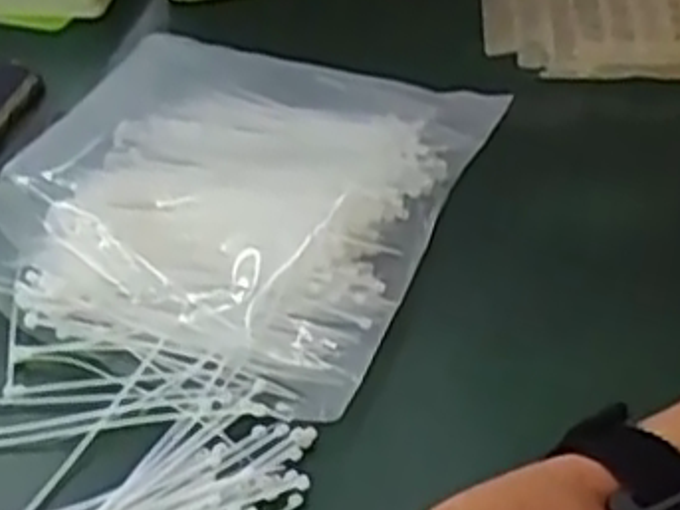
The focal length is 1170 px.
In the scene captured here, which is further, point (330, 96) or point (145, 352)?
point (330, 96)

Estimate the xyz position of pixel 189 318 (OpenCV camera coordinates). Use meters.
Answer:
(-0.058, 0.024, 0.449)

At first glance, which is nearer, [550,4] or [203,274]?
[203,274]

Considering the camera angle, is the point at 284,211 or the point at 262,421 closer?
the point at 262,421

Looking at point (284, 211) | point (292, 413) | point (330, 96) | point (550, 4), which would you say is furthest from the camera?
point (550, 4)

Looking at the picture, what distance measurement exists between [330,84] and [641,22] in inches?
6.51

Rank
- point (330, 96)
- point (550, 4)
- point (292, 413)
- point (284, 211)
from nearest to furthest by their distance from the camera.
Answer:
point (292, 413), point (284, 211), point (330, 96), point (550, 4)

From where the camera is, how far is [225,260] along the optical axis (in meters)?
0.465

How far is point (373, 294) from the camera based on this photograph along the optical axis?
1.487 ft

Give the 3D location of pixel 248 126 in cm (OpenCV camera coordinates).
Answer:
(-4.2, -5.9, 53.9)

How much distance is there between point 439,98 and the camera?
0.546m

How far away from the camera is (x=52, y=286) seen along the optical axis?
0.459 m

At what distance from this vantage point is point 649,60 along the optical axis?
22.51 inches

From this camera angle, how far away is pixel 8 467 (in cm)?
42.3

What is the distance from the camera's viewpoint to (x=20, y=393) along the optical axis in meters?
0.442

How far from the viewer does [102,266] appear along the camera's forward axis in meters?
0.458

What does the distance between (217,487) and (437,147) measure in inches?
7.54

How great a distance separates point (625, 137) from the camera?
0.529 m

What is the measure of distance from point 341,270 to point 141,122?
147mm

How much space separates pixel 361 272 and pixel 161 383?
0.290 feet

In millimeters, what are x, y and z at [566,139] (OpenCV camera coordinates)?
(103, -52, 532)

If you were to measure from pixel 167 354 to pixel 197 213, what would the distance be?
64mm

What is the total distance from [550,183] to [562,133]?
25mm
